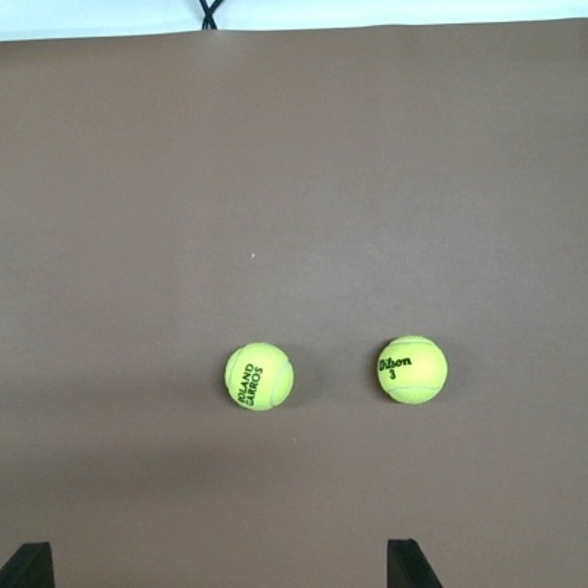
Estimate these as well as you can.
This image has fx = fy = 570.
Question: Determine the physical width of the tennis ball @ (260,374).
Answer: 66 millimeters.

Question: What depth does the camera see the tennis ball @ (260,374) at?
Answer: 542 millimeters.

